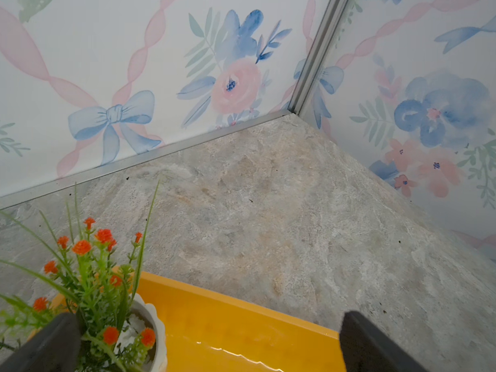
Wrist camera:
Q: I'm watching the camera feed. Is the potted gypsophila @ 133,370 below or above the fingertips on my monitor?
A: below
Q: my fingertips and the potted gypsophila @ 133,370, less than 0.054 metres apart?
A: no
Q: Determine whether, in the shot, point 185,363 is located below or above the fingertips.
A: below
